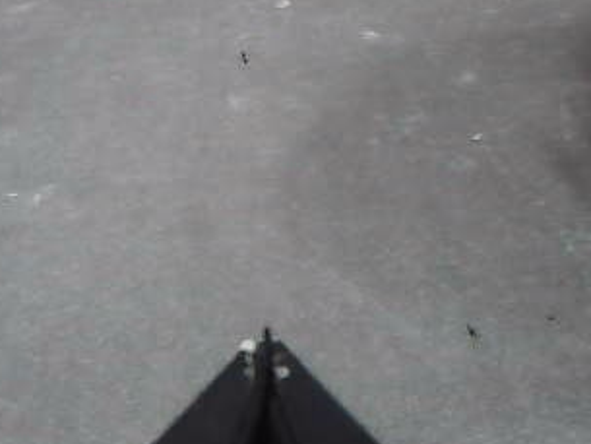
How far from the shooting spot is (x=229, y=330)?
322 millimetres

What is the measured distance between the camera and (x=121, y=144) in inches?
17.54

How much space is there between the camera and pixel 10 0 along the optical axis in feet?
2.094

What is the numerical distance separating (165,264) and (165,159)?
8.5cm

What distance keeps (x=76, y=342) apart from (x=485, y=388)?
0.147m

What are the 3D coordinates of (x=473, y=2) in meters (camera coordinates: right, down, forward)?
(0.112, -0.138, 0.556)

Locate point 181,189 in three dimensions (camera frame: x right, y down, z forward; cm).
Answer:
(-5.3, -1.5, 40.5)

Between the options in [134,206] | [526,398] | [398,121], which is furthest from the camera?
[398,121]

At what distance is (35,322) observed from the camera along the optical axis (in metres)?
0.335

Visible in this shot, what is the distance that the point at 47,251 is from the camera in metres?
0.374

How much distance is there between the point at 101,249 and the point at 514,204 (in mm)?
175

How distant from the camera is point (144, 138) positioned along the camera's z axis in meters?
0.449

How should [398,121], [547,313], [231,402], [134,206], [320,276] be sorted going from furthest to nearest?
1. [398,121]
2. [134,206]
3. [320,276]
4. [547,313]
5. [231,402]

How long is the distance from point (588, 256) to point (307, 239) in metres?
0.109

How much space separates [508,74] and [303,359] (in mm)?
235

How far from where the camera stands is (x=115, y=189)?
16.16 inches

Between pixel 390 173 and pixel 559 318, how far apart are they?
11.5 centimetres

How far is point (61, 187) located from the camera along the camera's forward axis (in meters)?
0.416

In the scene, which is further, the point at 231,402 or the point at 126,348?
the point at 126,348

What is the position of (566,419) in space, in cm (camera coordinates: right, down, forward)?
(8.3, 6.0, 27.5)

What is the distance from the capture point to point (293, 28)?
21.65 inches

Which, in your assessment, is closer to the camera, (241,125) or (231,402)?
(231,402)

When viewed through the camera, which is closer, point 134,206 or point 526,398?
point 526,398
